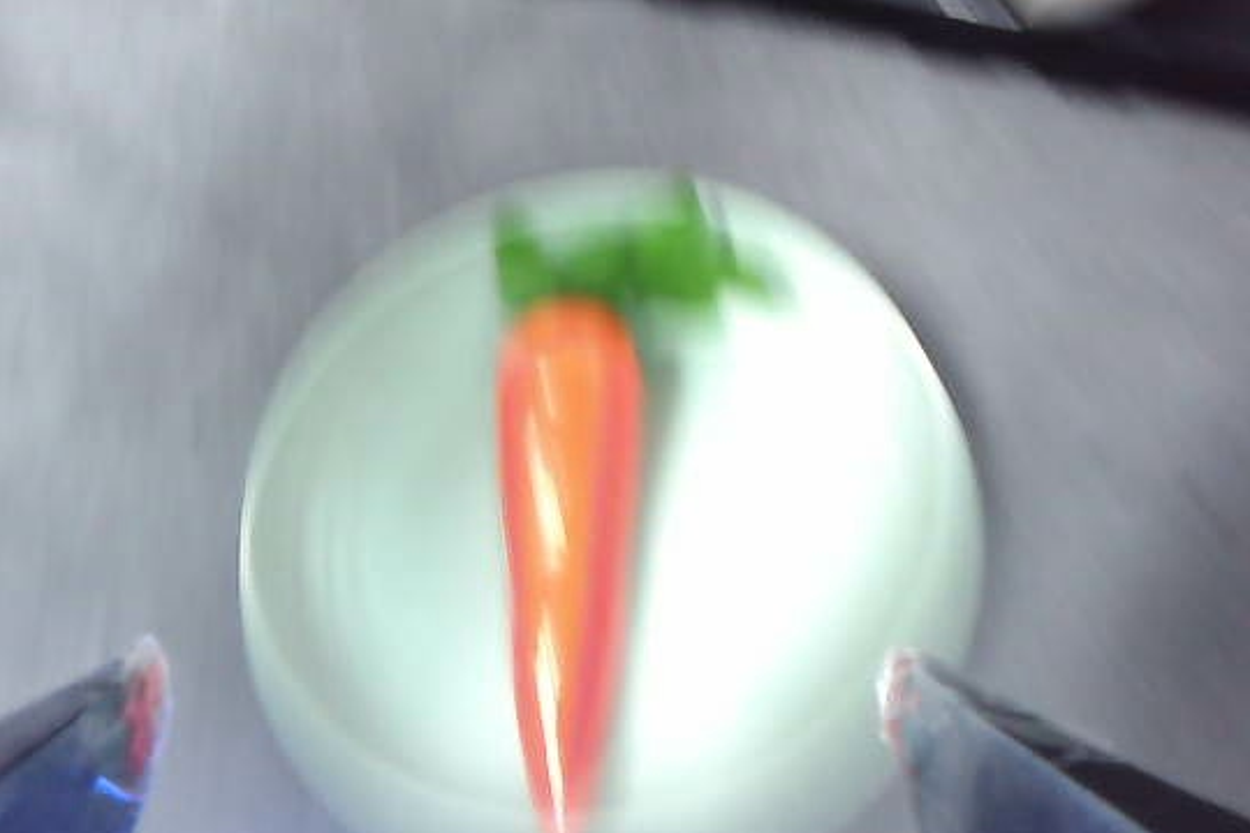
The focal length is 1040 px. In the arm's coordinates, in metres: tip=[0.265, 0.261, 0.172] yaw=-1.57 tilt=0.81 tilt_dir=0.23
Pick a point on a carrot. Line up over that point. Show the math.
Carrot: pixel (568, 505)
Spot straight below the gripper: (667, 809)
Offset right in the picture ≈ -0.019 m
Offset up in the picture ≈ 0.073 m
Picture right, in the arm's axes = (cos(yaw), sin(yaw)) = (cos(-1.57), sin(-1.57)) = (0.001, -1.000)
Picture up, in the arm's axes = (-sin(yaw), cos(yaw)) = (1.000, 0.001)
Move = offset right × picture right + offset up × picture up = -0.019 × (0.001, -1.000) + 0.073 × (1.000, 0.001) = (0.073, 0.019) m
Target = tip + move = (0.265, 0.261) + (0.073, 0.019) = (0.338, 0.280) m
Distance to move = √(0.073² + 0.019²) = 0.075 m
Lined up to begin with (within 0.02 m)? 0.075 ≥ 0.02, so no
